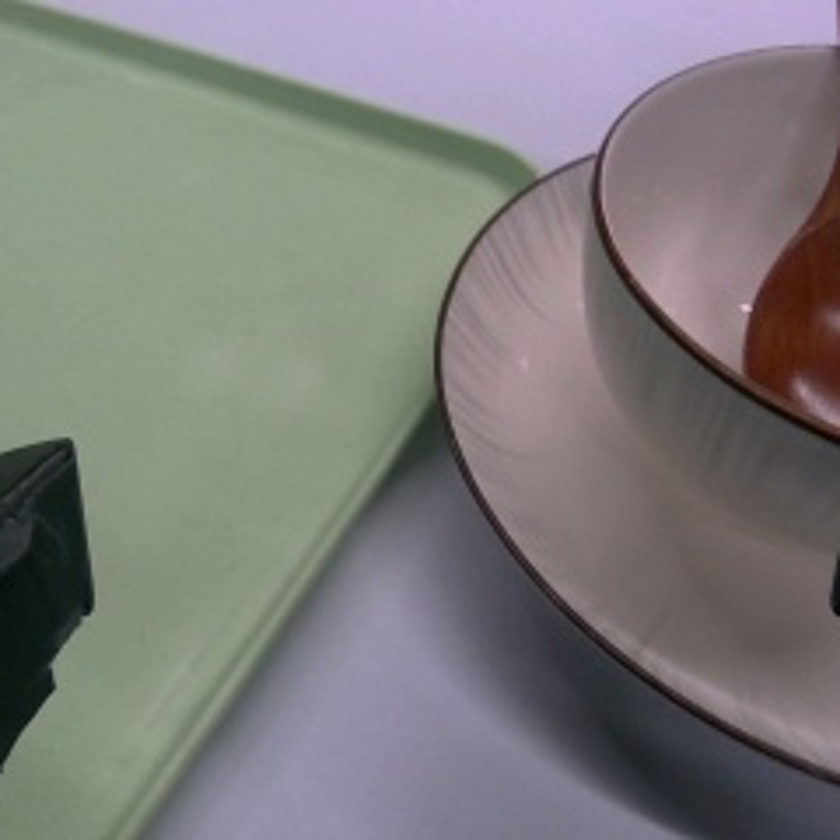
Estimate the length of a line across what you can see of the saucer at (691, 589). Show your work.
Real size ≈ 13.5 cm
Edges: (474, 242), (831, 778)
Size in pixels = √((831 - 474)² + (778 - 242)²) = 644 px
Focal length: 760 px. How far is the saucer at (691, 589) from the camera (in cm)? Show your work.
Depth = focal length × real size / size in pixels = 760 × 13.5 / 644 = 15.9 cm
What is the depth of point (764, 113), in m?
0.171
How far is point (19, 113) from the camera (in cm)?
28.6
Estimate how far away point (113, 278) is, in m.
0.231
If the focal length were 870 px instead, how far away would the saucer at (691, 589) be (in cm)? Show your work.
Depth = focal length × real size / size in pixels = 870 × 13.5 / 644 = 18.2 cm
